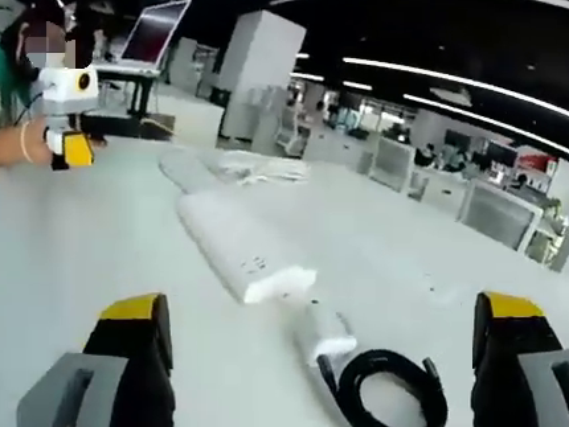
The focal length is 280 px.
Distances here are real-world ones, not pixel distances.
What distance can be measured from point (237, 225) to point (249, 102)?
4.723 metres

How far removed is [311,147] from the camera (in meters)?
3.489

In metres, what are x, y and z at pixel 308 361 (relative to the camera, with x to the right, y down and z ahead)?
(0.016, 0.122, 0.206)

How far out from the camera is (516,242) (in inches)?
43.81

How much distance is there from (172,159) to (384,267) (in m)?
0.511

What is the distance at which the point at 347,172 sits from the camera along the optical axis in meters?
1.105

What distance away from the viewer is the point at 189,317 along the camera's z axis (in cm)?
22.8

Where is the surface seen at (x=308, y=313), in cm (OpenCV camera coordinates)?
(1.9, 8.7, 22.9)

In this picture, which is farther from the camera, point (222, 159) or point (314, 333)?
point (222, 159)

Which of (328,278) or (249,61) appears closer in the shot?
(328,278)

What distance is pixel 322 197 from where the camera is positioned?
26.77 inches

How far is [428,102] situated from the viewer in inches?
184.39

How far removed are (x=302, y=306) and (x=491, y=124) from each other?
6.037 metres

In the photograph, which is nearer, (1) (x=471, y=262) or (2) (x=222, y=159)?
(1) (x=471, y=262)

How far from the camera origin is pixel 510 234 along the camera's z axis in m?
1.155

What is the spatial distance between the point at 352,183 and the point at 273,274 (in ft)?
2.372

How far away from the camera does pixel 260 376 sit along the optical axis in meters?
0.192

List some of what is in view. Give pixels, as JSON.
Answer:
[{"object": "desk", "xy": [60, 259]}]
